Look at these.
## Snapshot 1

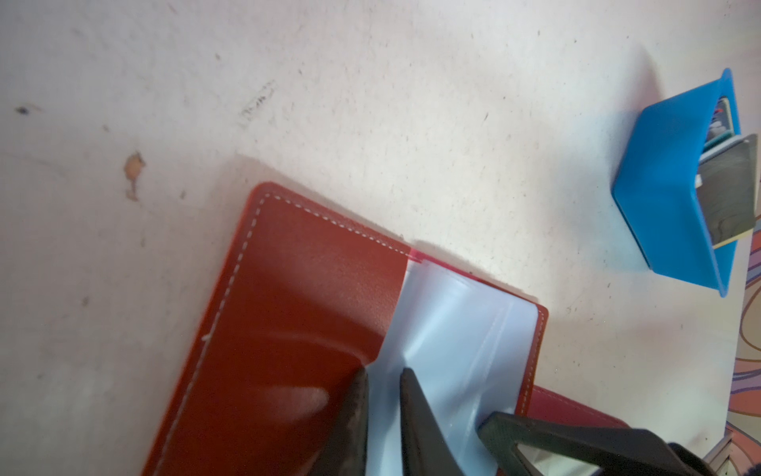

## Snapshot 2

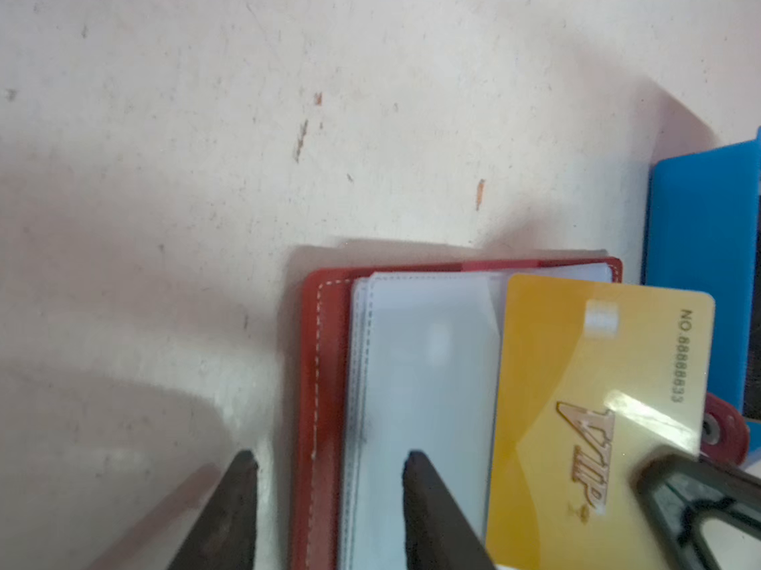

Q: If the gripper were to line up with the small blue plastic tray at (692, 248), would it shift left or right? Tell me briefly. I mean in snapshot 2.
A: Confirmed: right.
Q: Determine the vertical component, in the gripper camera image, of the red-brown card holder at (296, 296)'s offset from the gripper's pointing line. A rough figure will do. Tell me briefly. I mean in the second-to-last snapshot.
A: Roughly 36 mm up.
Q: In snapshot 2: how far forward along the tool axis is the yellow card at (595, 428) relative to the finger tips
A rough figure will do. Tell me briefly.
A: About 29 mm.
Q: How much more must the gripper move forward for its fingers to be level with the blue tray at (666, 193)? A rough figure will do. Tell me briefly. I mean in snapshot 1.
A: Close to 89 mm.
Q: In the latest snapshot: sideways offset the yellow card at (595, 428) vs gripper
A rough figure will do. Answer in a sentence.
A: It comes to 78 mm to the right.
